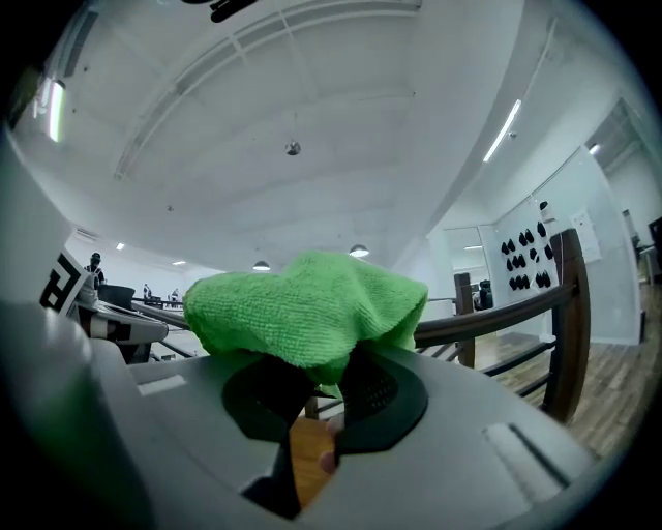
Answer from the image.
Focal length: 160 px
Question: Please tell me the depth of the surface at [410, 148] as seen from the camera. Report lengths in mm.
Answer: About 2076 mm

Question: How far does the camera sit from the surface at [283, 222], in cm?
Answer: About 437.6 cm

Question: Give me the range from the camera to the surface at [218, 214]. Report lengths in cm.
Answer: About 360.2 cm

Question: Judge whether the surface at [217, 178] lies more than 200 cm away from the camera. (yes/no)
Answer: Yes

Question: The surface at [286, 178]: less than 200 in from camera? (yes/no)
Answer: Yes

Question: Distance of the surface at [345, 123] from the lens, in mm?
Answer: About 1932 mm

